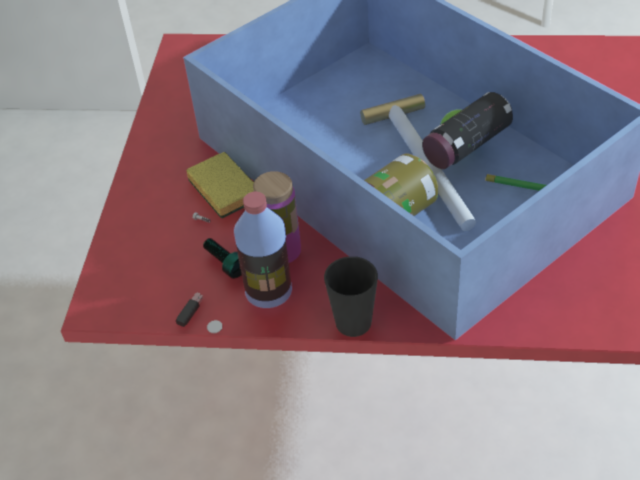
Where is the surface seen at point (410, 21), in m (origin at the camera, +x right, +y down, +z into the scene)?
(0.158, -0.382, 1.670)

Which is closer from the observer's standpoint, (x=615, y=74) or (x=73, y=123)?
(x=615, y=74)

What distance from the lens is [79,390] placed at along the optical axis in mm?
2211

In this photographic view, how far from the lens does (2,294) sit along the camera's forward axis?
242.7cm

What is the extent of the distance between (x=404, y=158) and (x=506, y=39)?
10.26 inches

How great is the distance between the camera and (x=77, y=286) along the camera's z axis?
1.431 metres

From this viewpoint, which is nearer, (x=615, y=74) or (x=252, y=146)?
(x=252, y=146)

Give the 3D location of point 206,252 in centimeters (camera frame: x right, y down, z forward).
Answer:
(-17.4, 1.9, 146.2)

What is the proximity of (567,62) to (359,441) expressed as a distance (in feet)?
2.984

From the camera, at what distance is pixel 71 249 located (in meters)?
2.520

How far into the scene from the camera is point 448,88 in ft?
5.533

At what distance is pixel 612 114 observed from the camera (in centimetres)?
141.4

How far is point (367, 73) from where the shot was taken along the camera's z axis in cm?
173.6

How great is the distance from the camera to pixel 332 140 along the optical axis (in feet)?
5.302

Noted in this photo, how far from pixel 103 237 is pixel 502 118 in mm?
652

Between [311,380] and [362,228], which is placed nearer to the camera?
[362,228]

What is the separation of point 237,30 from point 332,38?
0.227m
